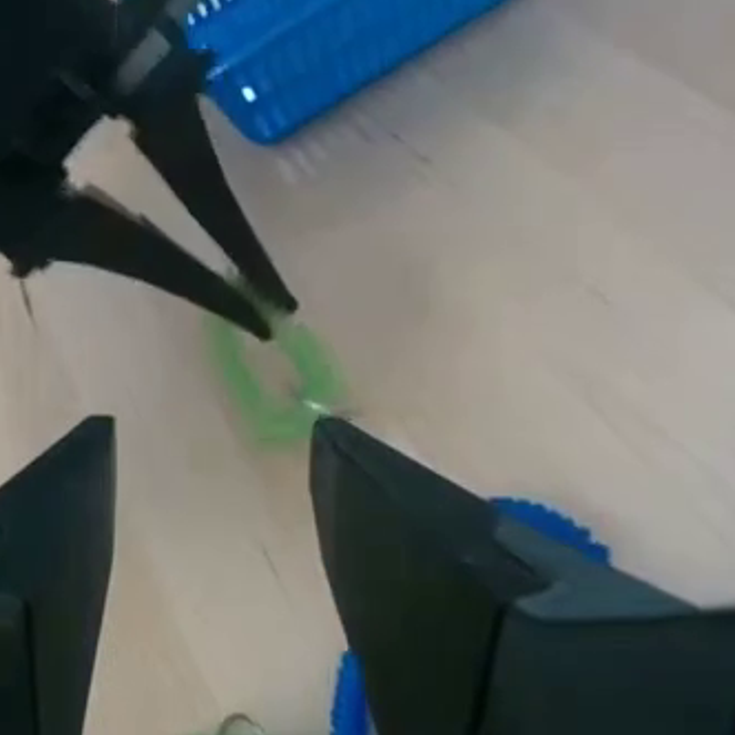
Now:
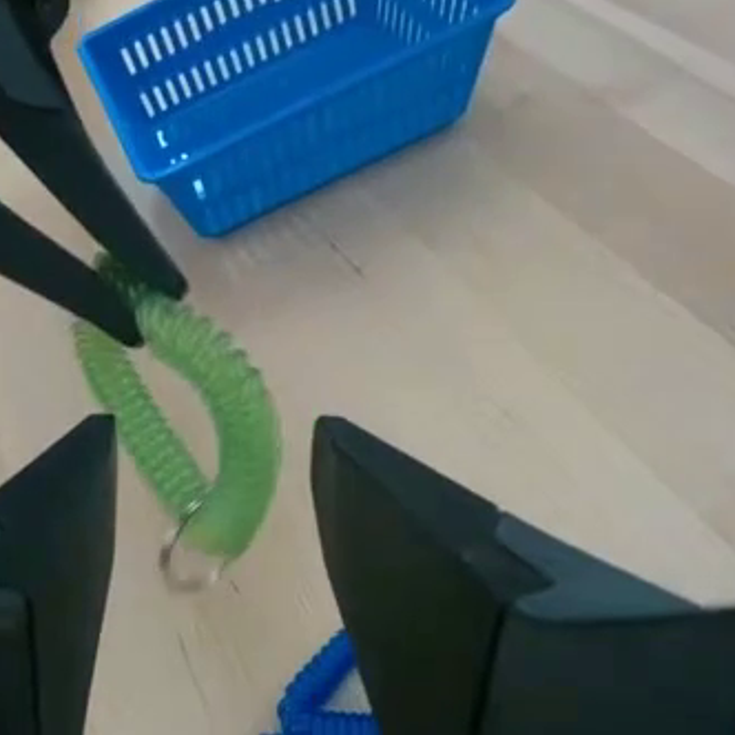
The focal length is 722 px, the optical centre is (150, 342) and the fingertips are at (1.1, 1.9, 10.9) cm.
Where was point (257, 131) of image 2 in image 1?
[300, 24]
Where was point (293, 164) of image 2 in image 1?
[345, 56]
